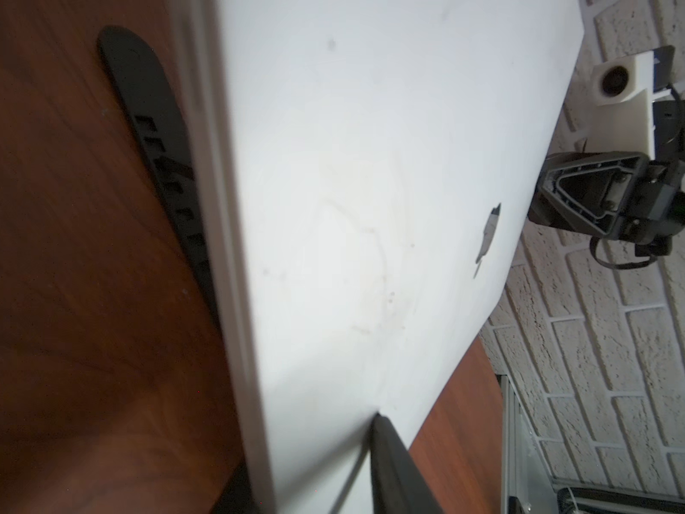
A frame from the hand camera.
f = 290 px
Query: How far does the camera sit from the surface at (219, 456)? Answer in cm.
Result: 12.9cm
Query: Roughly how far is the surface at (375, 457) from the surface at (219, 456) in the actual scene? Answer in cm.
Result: 9.0cm
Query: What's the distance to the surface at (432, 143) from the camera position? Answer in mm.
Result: 76mm
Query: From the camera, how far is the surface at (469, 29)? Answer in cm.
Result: 7.9cm
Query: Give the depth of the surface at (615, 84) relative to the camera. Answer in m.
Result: 0.273m
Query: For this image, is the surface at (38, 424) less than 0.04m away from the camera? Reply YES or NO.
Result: NO
